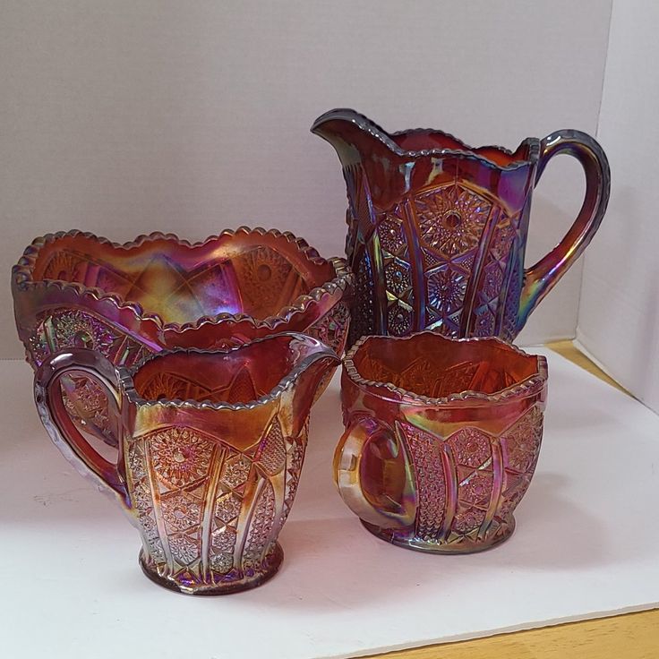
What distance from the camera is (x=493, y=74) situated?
819mm

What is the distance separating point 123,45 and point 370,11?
0.19 m

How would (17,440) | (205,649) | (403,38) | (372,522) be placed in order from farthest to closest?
(403,38)
(17,440)
(372,522)
(205,649)

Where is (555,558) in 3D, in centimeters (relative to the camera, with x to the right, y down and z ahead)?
(12, 12, 56)

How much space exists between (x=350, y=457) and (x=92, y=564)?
146 millimetres

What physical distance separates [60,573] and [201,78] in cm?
40

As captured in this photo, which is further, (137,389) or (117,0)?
(117,0)

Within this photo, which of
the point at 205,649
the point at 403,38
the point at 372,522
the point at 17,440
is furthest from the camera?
the point at 403,38

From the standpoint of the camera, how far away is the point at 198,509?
493 millimetres

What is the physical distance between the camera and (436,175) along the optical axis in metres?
0.65

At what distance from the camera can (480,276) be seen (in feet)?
2.20

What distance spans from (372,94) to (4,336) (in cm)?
35

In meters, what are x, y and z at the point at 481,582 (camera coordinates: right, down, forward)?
(0.08, 0.13, 0.53)

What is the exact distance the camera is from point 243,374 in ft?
1.83

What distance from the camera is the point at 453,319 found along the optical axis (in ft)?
2.23

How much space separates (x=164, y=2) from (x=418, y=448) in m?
0.40

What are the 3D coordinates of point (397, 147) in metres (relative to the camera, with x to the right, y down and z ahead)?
(0.04, -0.12, 0.66)

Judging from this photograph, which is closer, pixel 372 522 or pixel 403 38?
pixel 372 522

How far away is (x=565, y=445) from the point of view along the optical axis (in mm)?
696

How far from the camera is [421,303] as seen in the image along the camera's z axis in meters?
0.68

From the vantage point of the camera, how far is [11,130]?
75cm

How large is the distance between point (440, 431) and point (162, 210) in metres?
0.36

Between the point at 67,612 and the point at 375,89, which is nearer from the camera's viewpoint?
the point at 67,612
